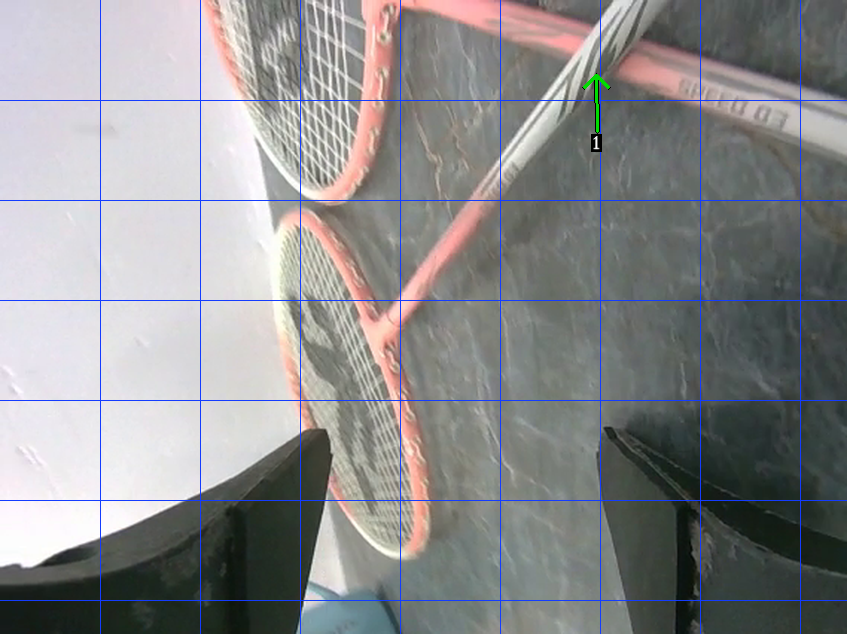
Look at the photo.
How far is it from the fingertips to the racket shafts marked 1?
~88 mm.
